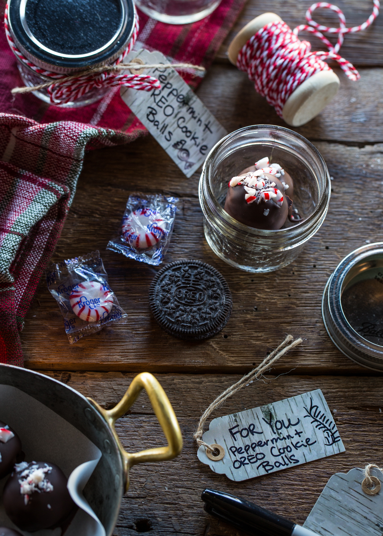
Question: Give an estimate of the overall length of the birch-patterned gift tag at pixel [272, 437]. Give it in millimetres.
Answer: It measures roughly 72 millimetres.

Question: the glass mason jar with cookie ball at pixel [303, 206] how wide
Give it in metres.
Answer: Around 0.071 metres across.

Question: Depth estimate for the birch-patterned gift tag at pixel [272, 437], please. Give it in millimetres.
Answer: Somewhere near 337 millimetres.

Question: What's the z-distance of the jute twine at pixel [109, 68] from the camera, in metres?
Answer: Its depth is about 0.345 metres.

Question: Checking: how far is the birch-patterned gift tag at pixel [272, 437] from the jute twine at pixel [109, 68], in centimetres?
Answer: Best guess: 21.2 centimetres.

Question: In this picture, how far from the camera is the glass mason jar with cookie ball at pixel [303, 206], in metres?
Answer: Estimated at 0.367 metres.

